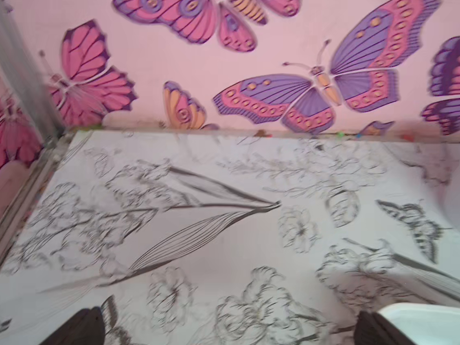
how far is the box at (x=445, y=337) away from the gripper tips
27.3 cm
